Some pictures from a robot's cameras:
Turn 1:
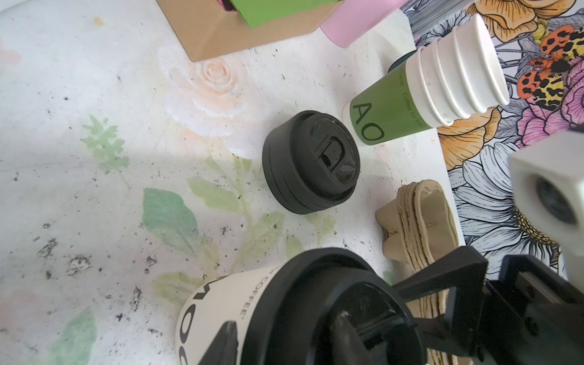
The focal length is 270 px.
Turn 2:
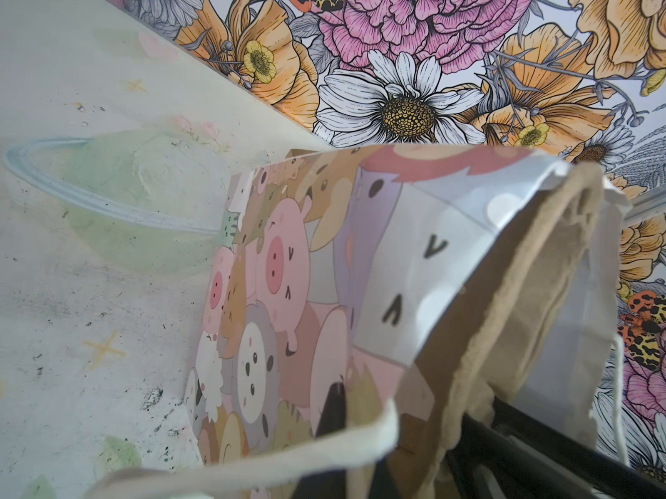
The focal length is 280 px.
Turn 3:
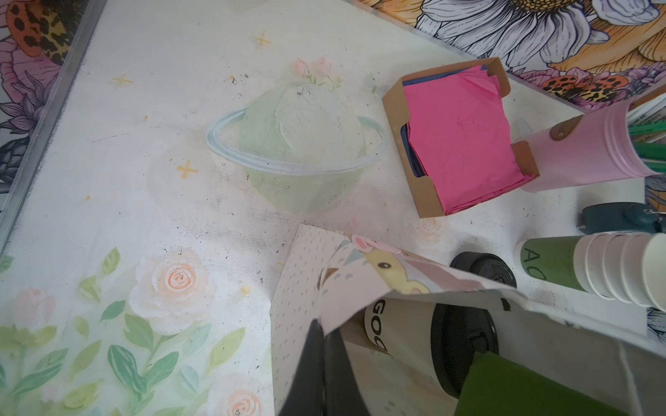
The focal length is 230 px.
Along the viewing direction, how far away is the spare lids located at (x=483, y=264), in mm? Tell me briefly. About 360 millimetres from the camera.
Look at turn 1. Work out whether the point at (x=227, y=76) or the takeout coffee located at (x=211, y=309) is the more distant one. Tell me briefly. The point at (x=227, y=76) is deeper.
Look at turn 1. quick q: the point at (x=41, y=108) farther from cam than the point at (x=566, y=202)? Yes
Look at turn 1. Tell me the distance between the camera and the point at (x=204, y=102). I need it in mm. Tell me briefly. 223 millimetres from the camera.
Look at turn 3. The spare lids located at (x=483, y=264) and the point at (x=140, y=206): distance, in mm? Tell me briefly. The distance is about 492 millimetres.
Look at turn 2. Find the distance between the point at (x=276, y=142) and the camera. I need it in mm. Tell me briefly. The camera is 494 millimetres from the point at (x=276, y=142).
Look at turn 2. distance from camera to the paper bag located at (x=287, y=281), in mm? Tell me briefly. It's about 152 millimetres away.
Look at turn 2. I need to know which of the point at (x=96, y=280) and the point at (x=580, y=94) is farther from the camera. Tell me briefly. The point at (x=580, y=94).
